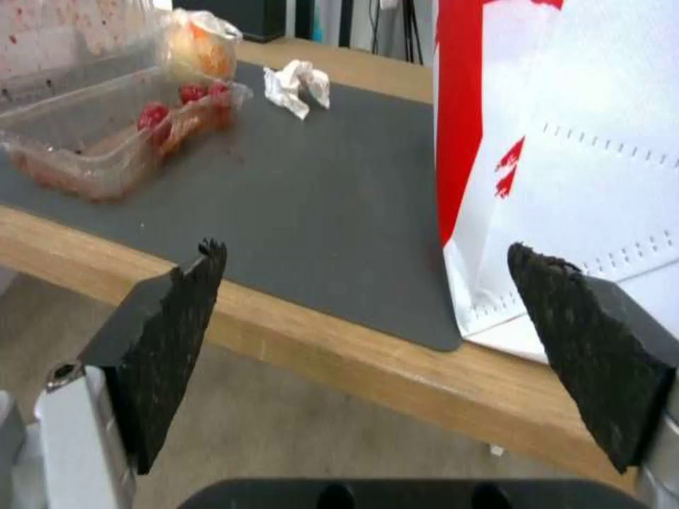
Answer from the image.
1. Can you tell how far point [659, 78] is from the camera?
0.14m
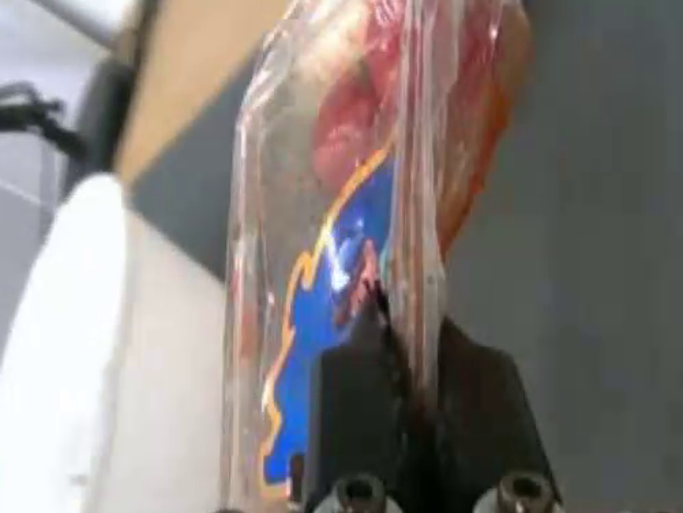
2. Can you tell how far point [563, 403] is from the camera?
0.21m
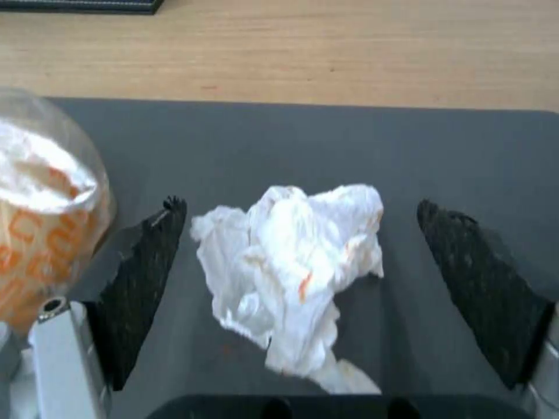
3. Can you tell how far point [367, 34] is from the camera?
0.29m
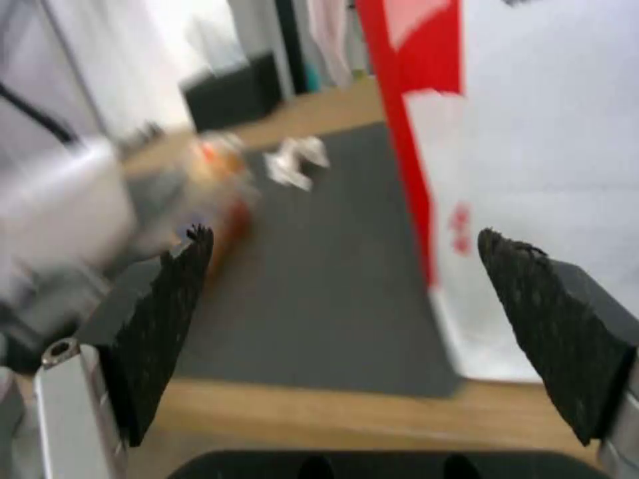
4. Can you tell how far point [369, 440] is from the camera?
0.21m
